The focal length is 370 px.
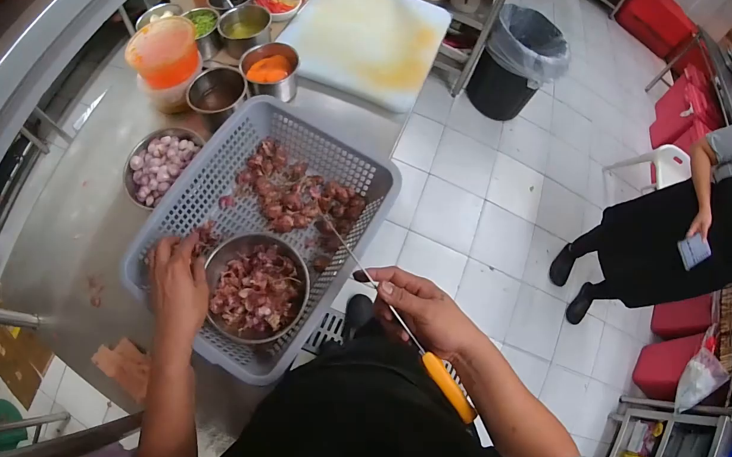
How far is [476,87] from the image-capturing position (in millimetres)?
1655

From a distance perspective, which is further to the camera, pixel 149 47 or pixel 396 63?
pixel 396 63

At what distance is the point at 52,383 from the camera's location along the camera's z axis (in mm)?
1053

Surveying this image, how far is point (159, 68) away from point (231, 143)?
21.2cm

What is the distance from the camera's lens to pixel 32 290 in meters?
0.510

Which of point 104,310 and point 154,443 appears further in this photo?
point 104,310

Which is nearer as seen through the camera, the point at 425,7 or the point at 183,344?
the point at 183,344

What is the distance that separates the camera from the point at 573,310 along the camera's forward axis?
4.851 ft

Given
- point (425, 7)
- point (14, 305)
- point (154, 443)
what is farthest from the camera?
point (425, 7)

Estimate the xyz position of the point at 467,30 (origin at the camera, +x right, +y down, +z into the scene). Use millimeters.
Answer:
(501, -918, 1481)

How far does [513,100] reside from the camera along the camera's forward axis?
5.356ft

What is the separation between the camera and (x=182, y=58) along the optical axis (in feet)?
1.895

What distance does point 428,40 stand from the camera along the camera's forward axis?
2.524 feet

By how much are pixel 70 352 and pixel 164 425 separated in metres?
0.358

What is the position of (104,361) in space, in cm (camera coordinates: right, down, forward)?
(-46.9, 24.2, 50.4)

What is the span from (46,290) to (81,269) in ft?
0.331

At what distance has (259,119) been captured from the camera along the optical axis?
62.1 centimetres

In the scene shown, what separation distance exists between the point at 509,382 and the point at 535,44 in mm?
1554

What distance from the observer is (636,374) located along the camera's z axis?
1.320 m

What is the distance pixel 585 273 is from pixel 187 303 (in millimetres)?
1767

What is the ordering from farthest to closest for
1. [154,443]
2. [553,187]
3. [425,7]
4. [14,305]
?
1. [553,187]
2. [425,7]
3. [14,305]
4. [154,443]

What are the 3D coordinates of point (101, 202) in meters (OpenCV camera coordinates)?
(-0.532, -0.060, 0.598)

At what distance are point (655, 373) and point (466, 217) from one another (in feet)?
4.087
